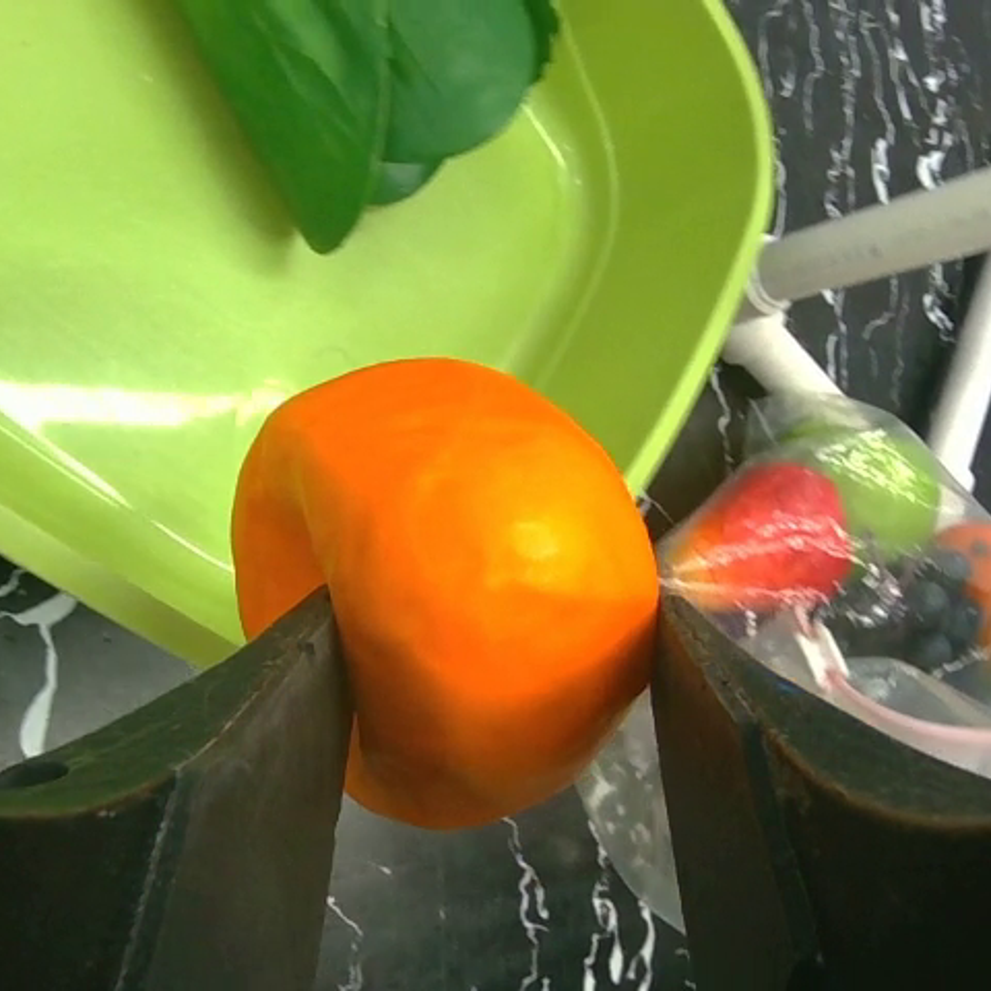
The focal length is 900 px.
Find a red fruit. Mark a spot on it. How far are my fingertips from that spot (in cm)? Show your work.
Where the fingertips would meet: at (502, 610), depth ~ 14.9 cm
Red fruit: at (760, 556), depth ~ 32.8 cm
Ahead = object depth - fingertip depth = 32.8 - 14.9 = 17.9 cm
Right of the fingertips ~ 9.2 cm
Down from the fingertips ~ 0.1 cm
Total distance = sqrt(ahead**2 + right**2 + down**2) = sqrt(17.9**2 + 9.2**2 + 0.1**2) = 20.1 cm
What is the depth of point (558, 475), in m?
0.12
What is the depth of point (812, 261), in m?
0.34
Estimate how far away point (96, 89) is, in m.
0.26
